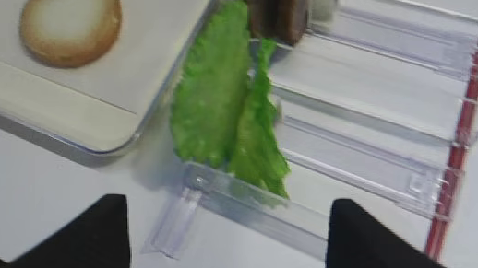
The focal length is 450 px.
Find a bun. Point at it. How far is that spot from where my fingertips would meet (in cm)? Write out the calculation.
Where the fingertips would meet: pixel (233, 219), depth ≈ 12.2 cm
Bun: pixel (71, 17), depth ≈ 41.1 cm
Forward = object depth - fingertip depth = 41.1 - 12.2 = 28.9 cm
Right of the fingertips ≈ -14.8 cm
Down from the fingertips ≈ -12.5 cm
Distance = sqrt(forward^2 + right^2 + down^2) = sqrt(28.9^2 + (-14.8)^2 + (-12.5)^2) = 34.8 cm
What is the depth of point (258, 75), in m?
0.270
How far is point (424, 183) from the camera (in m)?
0.328
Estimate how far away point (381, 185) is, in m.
0.331
